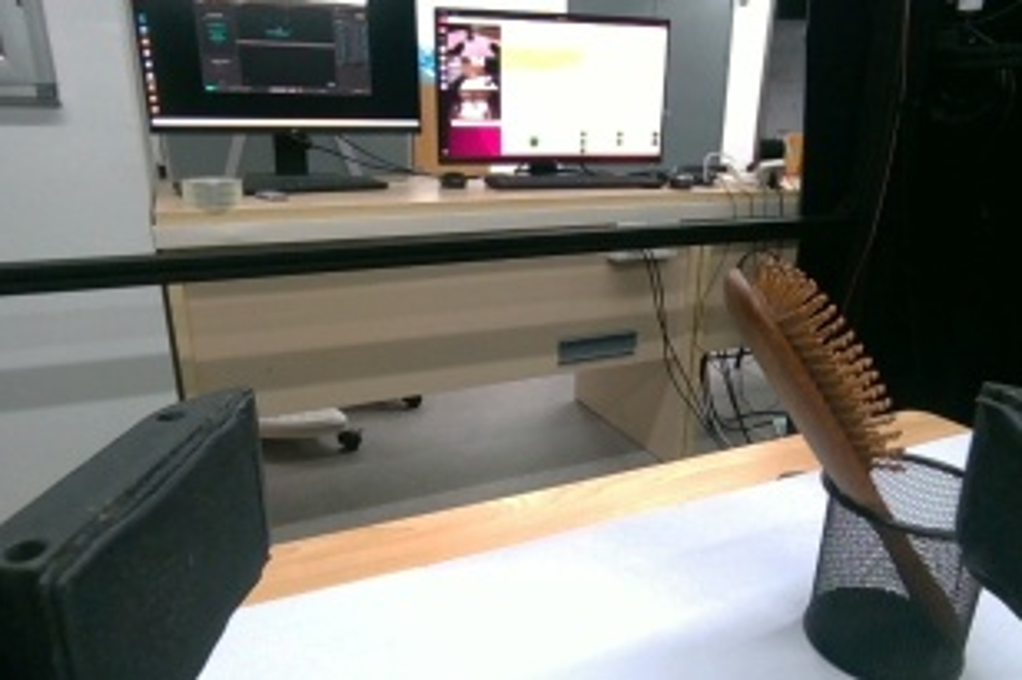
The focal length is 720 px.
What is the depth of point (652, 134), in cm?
193.1
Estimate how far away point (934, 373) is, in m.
1.627
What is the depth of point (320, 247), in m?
1.094
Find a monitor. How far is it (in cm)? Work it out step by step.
Position in the image: (552, 77)
Endpoints: (439, 86), (664, 97)
Size in the image = √((664 − 439)² + (97 − 86)²) = 225 px
Actual size ≈ 59.7 cm
Depth = focal length × actual size / size in the image = 720 × 59.7 / 225 = 191.0 cm
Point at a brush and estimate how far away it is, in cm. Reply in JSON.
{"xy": [817, 363], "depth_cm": 32.6}
